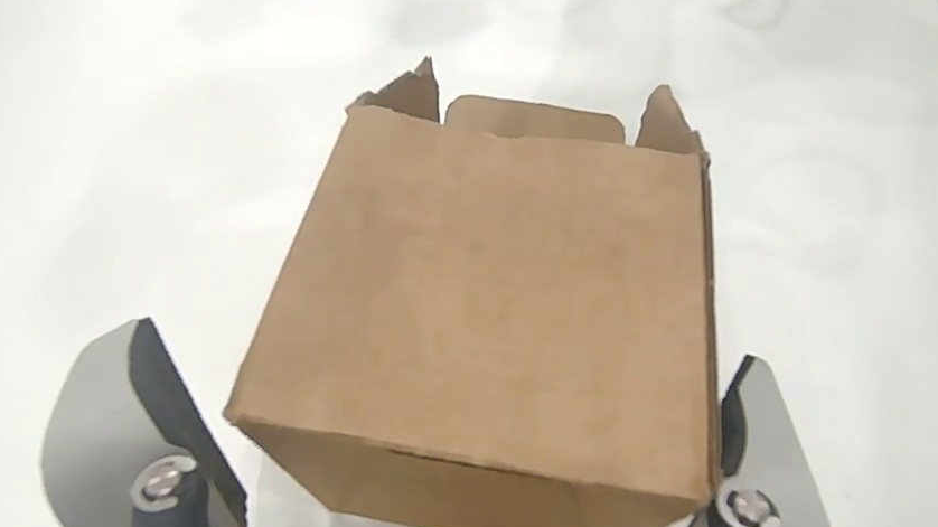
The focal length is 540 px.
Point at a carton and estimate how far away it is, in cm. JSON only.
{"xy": [499, 319], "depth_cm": 10.0}
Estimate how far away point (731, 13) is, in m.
0.289
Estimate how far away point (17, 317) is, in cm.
19.5
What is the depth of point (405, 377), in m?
0.096
